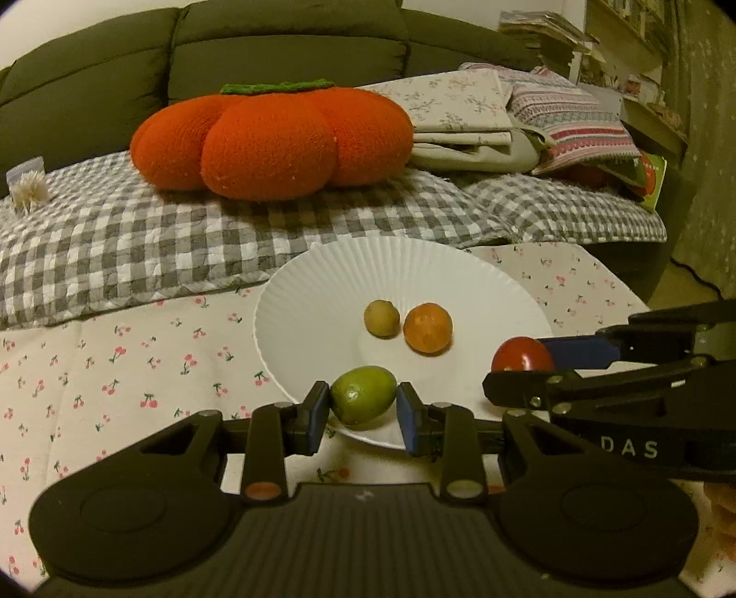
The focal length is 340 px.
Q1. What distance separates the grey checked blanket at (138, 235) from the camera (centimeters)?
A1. about 27.5 cm

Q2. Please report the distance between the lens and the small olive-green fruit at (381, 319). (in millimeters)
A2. about 258 mm

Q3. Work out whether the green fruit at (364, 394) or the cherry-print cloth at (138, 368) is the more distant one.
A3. the cherry-print cloth

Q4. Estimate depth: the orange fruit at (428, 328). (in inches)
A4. about 9.6 in

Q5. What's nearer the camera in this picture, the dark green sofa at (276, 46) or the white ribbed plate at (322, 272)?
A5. the white ribbed plate

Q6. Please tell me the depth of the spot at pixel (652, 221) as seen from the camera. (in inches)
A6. about 22.2 in

